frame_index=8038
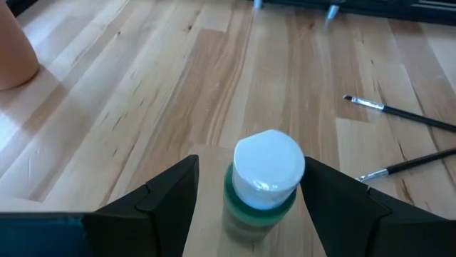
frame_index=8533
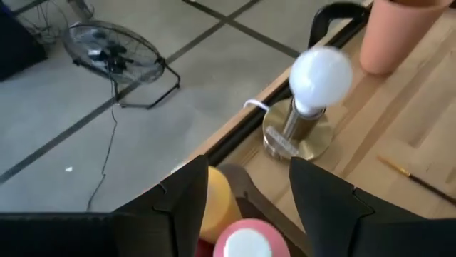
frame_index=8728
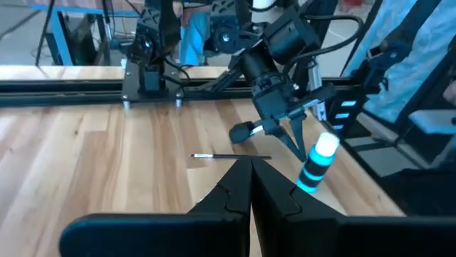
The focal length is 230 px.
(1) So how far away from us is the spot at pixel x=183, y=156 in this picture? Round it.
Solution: 39 centimetres
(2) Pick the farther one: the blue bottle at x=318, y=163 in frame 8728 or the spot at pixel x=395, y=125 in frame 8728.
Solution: the spot at pixel x=395, y=125 in frame 8728
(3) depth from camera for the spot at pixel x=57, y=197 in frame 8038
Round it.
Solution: 17 centimetres
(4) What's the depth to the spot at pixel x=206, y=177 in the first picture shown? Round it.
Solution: 19 centimetres
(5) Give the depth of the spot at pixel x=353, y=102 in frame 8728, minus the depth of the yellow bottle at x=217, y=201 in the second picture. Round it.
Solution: 51 centimetres
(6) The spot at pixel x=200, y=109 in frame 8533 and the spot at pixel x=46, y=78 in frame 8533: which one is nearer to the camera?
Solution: the spot at pixel x=200, y=109 in frame 8533
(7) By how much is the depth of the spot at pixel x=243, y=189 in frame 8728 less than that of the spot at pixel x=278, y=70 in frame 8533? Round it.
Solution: 151 centimetres
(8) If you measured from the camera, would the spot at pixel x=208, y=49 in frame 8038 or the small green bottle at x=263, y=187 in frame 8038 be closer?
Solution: the small green bottle at x=263, y=187 in frame 8038
